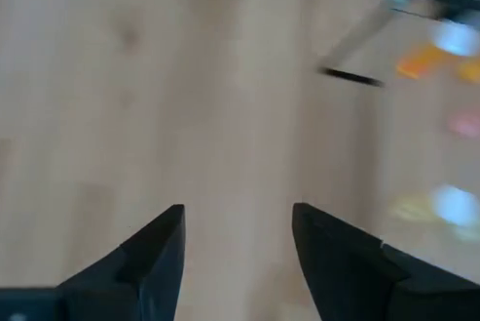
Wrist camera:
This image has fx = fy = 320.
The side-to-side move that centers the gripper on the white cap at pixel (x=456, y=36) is 8.2 inches to the right.
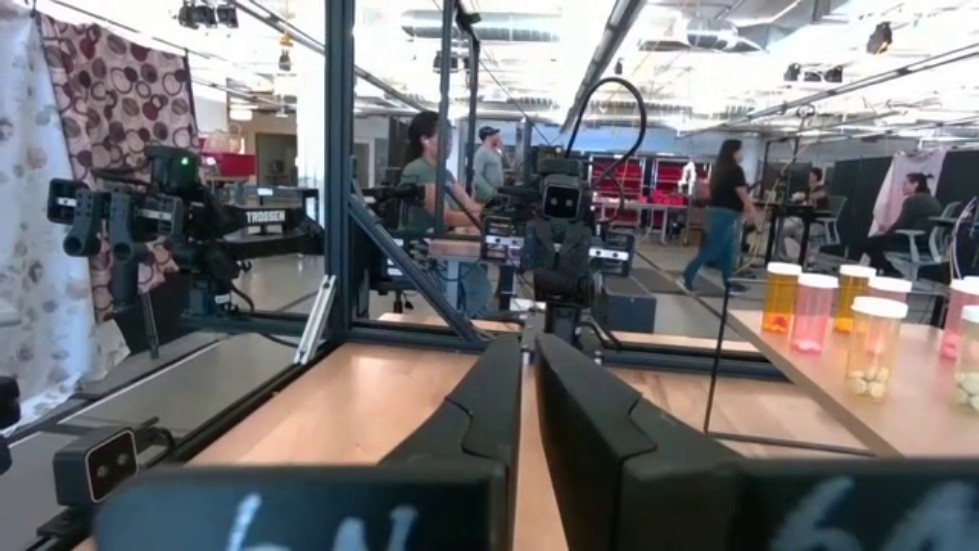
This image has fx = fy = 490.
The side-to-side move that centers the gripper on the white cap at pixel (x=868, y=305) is 8.9 inches to the right.
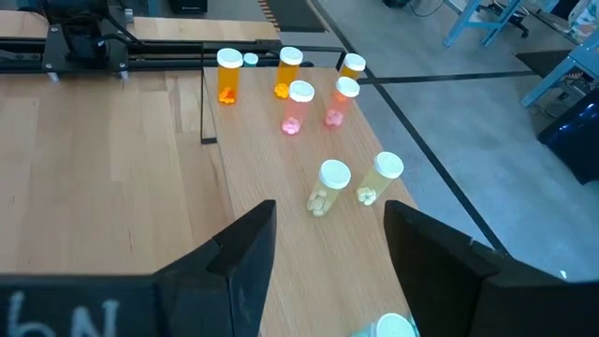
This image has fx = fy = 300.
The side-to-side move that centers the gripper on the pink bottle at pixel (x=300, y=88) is 0.3 inches to the left.
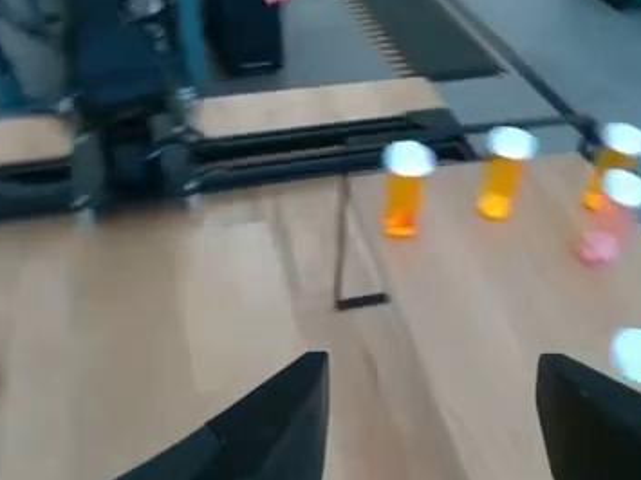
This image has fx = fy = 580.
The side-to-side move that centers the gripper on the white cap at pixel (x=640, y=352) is 4.4 inches to the right.
